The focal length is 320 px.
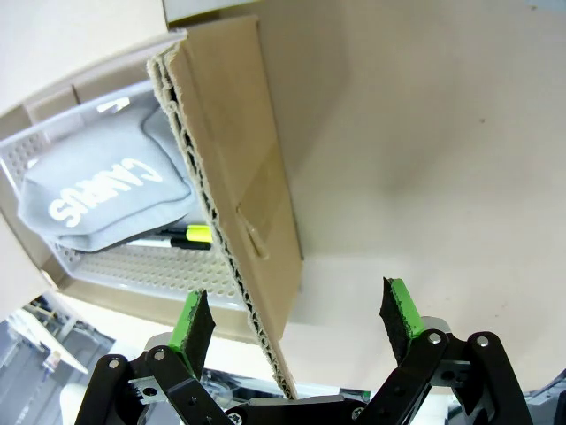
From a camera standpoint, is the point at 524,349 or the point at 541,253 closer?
the point at 541,253

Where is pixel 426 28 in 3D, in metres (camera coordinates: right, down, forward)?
(0.098, -0.131, 0.178)

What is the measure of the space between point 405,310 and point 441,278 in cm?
23.5

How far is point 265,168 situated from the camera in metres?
0.237

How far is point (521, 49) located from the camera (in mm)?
160

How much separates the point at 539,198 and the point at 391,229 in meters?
0.147

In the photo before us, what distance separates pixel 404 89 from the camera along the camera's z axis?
211 millimetres

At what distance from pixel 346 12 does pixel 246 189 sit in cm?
14.1

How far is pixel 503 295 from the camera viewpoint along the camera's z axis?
0.301m

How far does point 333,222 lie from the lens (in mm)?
305

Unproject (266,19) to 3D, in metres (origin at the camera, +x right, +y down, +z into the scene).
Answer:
(-0.012, -0.147, 0.204)

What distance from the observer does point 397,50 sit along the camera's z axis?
0.638 feet

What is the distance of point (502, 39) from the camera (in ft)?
0.532

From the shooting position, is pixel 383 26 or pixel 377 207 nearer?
pixel 383 26

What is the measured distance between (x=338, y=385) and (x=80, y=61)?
0.598m

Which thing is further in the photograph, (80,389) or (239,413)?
(80,389)

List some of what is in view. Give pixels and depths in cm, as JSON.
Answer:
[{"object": "yellow marker", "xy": [190, 235], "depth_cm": 34.2}, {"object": "fabric", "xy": [106, 190], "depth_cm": 23.1}]

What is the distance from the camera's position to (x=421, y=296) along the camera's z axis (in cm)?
33.5
